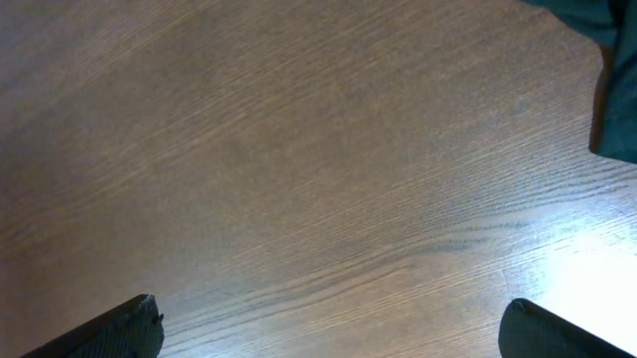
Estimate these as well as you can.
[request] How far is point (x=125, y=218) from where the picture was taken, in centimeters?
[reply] Around 36 cm.
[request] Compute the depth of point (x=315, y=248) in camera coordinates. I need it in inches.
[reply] Around 13 in.
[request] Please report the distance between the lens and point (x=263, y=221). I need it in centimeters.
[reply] Around 33 cm.
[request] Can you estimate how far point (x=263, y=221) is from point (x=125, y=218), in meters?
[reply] Around 0.14 m.
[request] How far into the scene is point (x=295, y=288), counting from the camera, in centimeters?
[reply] Around 34 cm.
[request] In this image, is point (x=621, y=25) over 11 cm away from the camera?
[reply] Yes.
